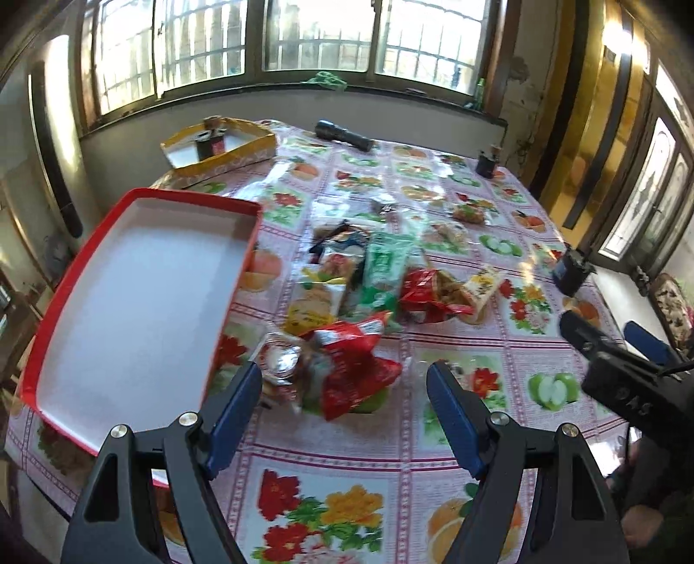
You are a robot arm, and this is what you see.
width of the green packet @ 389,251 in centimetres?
4.3 centimetres
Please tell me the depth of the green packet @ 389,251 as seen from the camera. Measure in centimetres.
28.7 centimetres
